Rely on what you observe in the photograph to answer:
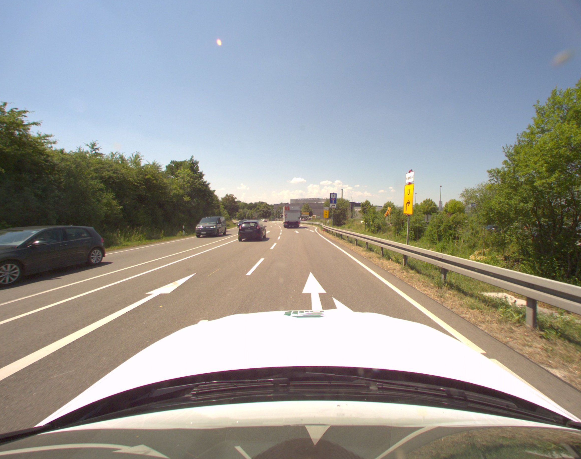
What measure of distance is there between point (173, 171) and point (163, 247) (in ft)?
81.3

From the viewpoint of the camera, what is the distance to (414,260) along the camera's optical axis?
7.90m

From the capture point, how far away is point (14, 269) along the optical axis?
6.64 meters

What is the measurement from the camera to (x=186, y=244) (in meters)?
16.7

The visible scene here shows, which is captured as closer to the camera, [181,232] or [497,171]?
[497,171]

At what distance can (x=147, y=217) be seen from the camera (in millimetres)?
24131

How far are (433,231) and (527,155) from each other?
52.7 feet

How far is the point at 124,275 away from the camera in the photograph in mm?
7169

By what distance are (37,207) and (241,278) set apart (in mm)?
14464

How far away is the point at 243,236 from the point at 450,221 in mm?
20131

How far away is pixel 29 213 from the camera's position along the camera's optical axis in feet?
43.7

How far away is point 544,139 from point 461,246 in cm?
1435

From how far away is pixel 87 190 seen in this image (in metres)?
16.7

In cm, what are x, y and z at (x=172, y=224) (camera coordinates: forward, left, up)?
(2889, 1363, 68)

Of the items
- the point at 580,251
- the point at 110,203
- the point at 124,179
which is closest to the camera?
the point at 580,251

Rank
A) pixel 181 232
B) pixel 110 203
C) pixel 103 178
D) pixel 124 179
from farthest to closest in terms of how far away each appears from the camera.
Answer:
pixel 181 232, pixel 124 179, pixel 103 178, pixel 110 203

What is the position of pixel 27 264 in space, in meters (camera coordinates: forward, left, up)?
(6.79, 6.92, -0.90)

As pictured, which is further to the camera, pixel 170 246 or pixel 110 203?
pixel 110 203

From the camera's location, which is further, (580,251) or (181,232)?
(181,232)

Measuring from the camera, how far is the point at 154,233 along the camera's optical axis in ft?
73.9

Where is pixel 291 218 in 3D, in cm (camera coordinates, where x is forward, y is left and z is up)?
(3832, -20, 182)

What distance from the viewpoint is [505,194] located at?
12618 mm

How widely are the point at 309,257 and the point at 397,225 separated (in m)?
27.5
